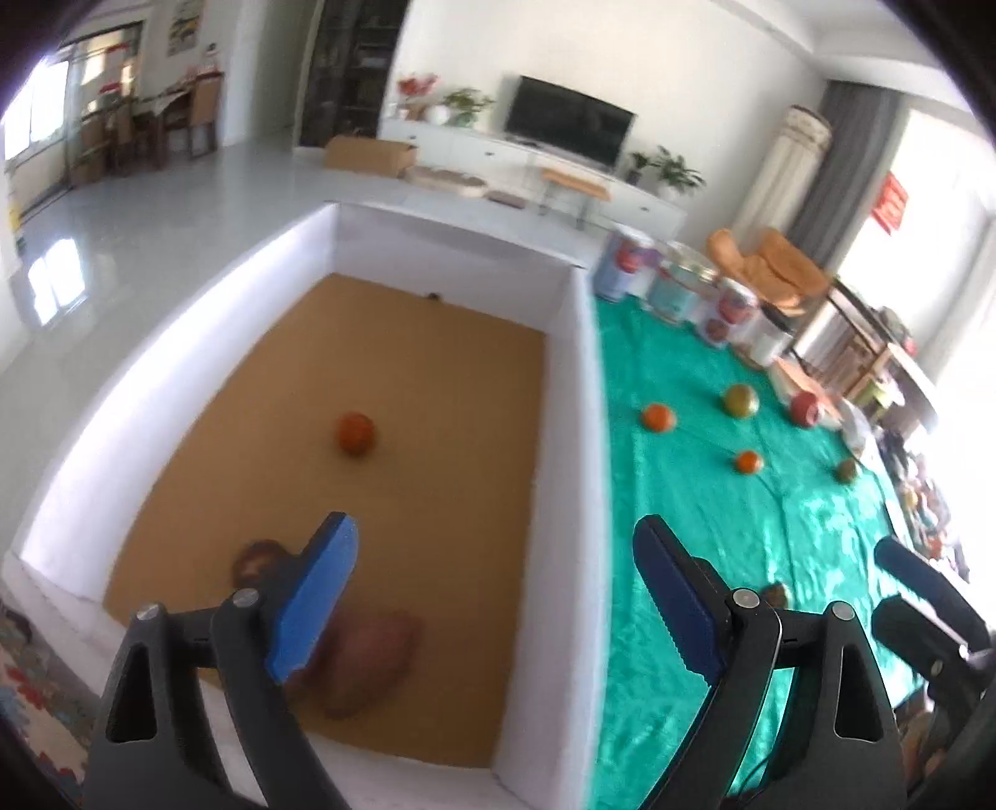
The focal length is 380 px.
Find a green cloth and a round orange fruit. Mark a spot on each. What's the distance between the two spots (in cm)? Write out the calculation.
Green cloth: at (786, 524), depth ≈ 36.2 cm
Round orange fruit: at (358, 434), depth ≈ 27.5 cm
Gap across the image ≈ 48.2 cm
Depth gap = 36.2 - 27.5 = 8.7 cm
Distance = √(gap across the image² + depth gap²) = √(48.2² + 8.7²) = 49.0 cm
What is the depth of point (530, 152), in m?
2.271
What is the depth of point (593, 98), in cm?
199.4
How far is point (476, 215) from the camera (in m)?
2.098
